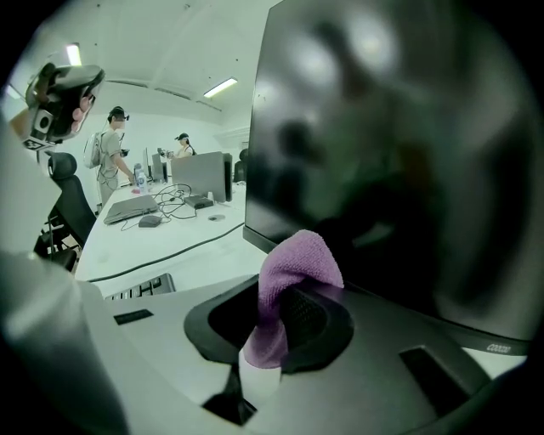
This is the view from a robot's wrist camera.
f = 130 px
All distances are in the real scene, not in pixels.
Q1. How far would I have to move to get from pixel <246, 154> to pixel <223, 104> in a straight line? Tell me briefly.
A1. My estimate is 4.69 m.

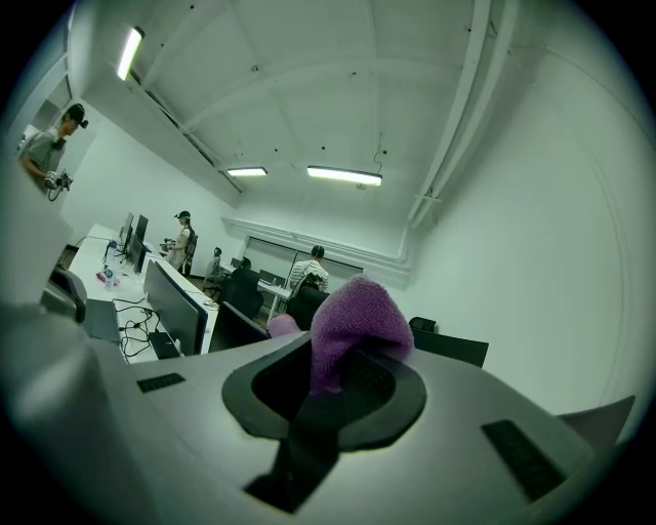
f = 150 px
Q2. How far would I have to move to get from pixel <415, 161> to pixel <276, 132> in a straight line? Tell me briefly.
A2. My estimate is 2.51 m.

